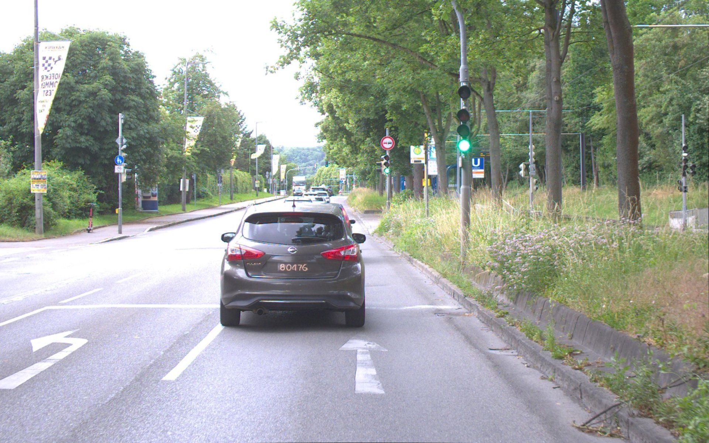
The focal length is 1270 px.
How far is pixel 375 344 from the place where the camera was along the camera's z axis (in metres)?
13.9

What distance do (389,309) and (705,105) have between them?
51.2 meters

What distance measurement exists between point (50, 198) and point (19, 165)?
7361 millimetres

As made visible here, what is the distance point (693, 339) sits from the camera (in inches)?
352

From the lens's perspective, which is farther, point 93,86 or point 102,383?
point 93,86

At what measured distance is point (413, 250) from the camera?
3511 centimetres

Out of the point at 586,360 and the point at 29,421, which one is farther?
the point at 586,360

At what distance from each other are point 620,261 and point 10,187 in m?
43.1

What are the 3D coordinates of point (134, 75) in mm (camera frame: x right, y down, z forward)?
(-11207, -7263, 65282)

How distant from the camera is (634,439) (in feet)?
26.8

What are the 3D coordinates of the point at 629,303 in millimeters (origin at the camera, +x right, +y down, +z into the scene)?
(2580, 803, 11779)

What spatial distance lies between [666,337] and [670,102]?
6200 cm

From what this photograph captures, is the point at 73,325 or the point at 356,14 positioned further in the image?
the point at 356,14

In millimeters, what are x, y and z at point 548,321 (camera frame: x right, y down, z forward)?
(2231, 1179, 14331)

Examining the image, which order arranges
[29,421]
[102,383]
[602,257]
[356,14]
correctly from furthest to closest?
1. [356,14]
2. [602,257]
3. [102,383]
4. [29,421]

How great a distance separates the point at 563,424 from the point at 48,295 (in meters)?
14.1

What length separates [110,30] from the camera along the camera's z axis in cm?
6613

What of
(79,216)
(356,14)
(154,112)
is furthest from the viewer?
(154,112)

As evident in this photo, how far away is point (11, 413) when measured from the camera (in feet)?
29.9

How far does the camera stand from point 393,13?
34803 mm

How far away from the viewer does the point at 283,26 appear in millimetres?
34686

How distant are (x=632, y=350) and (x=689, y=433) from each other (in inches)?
117

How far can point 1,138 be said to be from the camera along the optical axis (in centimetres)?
6480
